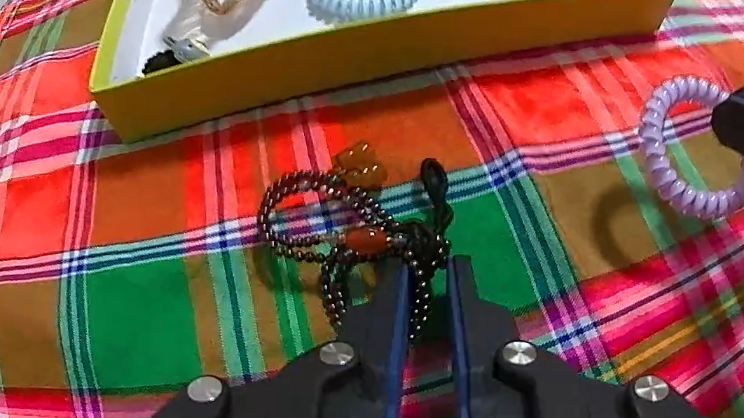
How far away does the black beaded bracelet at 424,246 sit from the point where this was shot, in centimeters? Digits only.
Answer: 12.4
